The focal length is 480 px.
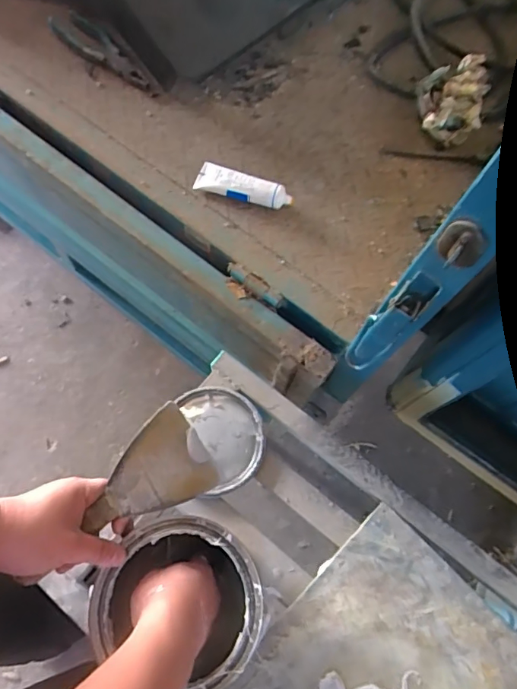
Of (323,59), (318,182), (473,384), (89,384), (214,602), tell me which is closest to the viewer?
(214,602)

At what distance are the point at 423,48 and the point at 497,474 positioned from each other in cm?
80.9

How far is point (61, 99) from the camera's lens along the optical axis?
81.2cm

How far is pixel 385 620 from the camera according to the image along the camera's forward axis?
56.9 centimetres

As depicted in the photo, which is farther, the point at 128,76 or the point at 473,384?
the point at 128,76

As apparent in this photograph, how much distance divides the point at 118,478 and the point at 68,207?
582 millimetres

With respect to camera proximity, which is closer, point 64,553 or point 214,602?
point 64,553

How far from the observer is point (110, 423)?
133.7cm

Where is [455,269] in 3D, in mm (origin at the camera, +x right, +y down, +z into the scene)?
(174, -66, 424)

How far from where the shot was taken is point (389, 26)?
958 millimetres

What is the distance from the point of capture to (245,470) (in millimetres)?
632

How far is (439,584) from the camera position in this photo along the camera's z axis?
589 millimetres

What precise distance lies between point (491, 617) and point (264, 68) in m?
0.929

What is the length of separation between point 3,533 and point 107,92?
0.721 meters

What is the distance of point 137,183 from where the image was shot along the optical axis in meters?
0.750

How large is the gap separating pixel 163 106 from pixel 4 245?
983 millimetres

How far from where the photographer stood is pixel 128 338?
1.429m

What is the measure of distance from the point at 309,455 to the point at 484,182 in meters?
1.025

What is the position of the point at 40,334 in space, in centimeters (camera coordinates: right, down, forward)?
(-64.9, -2.8, 143.0)

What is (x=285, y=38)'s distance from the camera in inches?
35.69

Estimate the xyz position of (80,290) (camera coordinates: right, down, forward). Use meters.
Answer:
(-0.552, -0.166, 1.486)

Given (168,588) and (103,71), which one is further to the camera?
(103,71)

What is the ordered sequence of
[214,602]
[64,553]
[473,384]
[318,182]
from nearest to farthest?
[64,553] → [214,602] → [473,384] → [318,182]
